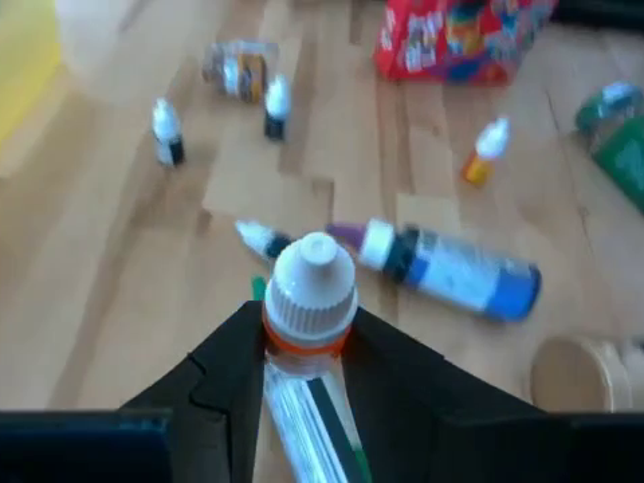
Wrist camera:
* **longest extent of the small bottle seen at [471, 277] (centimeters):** 12
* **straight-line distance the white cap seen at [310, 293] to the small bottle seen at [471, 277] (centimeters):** 20
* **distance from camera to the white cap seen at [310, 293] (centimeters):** 7
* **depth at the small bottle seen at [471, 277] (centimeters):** 23
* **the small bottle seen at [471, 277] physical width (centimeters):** 3
